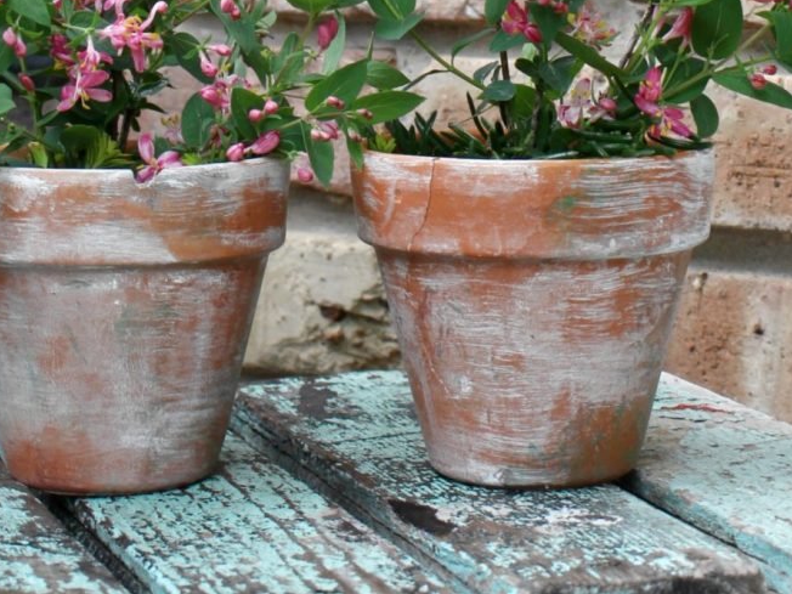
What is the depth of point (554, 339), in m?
1.10
